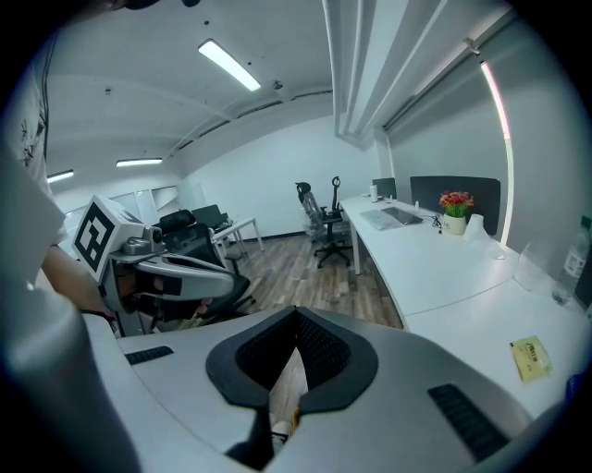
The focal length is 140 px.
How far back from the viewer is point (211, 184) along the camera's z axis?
339.1 centimetres

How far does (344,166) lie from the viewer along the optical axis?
2.606 metres

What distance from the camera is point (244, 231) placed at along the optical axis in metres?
3.792

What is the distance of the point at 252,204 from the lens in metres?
3.355

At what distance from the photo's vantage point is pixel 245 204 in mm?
3394

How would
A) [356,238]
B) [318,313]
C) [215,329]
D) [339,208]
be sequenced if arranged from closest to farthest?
[215,329] < [318,313] < [356,238] < [339,208]

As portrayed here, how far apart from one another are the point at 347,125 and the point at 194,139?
13.311 ft

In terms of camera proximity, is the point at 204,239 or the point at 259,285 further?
the point at 259,285

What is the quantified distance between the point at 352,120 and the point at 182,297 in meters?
3.035

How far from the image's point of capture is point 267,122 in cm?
257.1

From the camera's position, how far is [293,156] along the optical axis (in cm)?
275.0

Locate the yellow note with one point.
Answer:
(529, 357)

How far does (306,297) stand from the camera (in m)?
1.413

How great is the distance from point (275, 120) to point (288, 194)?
173.0cm

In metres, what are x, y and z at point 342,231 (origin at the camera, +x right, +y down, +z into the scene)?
(0.554, -0.105, 1.647)

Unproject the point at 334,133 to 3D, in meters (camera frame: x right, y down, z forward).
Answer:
(0.747, -2.133, 2.354)

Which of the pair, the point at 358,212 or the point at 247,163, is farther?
the point at 247,163

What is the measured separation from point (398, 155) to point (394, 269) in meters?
1.983
